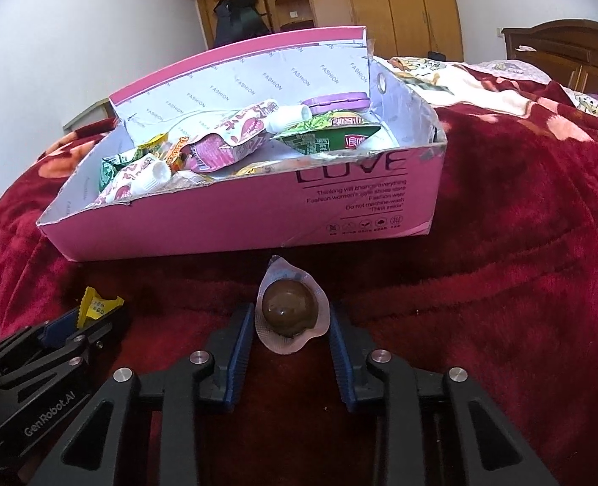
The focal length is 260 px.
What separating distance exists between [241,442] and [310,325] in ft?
0.193

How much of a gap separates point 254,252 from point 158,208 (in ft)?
0.183

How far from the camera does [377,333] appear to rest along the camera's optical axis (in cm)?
10.0

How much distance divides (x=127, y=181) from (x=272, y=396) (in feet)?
0.502

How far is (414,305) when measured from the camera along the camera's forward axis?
4.06 inches

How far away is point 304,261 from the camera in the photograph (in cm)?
13.1

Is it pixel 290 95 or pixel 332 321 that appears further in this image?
pixel 290 95

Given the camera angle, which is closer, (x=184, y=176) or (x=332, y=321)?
(x=332, y=321)

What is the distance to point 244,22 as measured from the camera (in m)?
2.157

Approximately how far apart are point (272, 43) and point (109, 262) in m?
0.222

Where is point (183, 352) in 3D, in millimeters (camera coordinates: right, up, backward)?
(-56, -54, -109)

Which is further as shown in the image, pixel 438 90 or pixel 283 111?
pixel 438 90

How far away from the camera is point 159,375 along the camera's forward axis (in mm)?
70

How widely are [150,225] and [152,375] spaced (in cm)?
7.8

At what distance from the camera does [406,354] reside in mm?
89

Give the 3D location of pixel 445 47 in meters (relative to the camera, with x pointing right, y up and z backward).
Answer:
(1.613, 2.106, -1.873)

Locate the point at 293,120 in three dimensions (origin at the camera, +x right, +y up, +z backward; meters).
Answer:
(-0.003, 0.074, -0.145)

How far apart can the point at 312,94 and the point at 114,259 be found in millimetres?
219

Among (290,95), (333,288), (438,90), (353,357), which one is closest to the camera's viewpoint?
(353,357)

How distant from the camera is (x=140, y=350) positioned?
4.40 inches

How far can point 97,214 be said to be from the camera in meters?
0.112

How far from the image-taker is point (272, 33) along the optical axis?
2.412 metres

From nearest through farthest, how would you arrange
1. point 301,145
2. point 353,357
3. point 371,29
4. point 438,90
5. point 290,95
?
point 353,357
point 301,145
point 290,95
point 438,90
point 371,29
